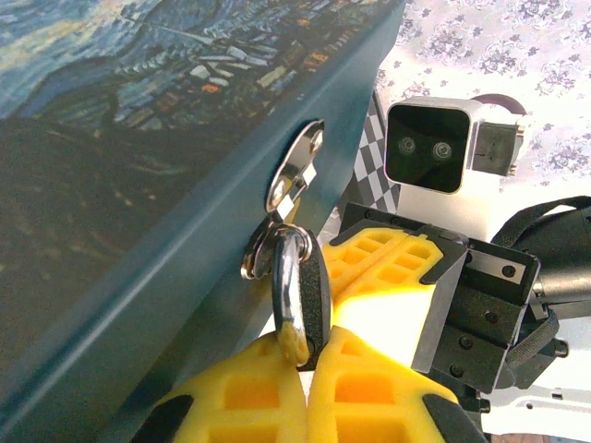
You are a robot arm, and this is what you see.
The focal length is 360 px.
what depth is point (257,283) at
approx. 92mm
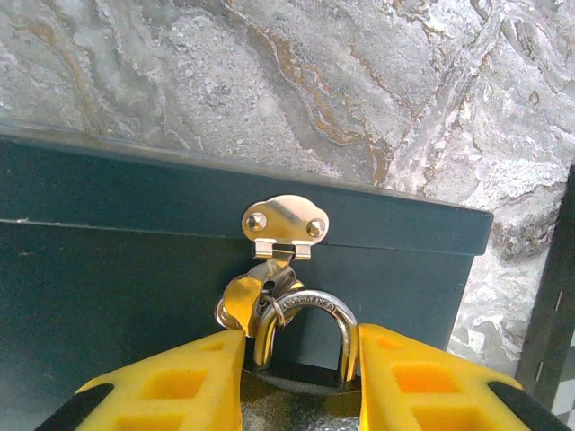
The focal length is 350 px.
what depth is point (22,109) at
approx. 162mm
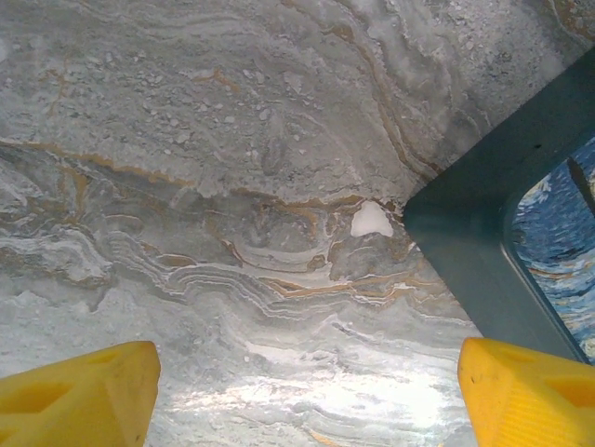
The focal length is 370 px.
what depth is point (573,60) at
approx. 193mm
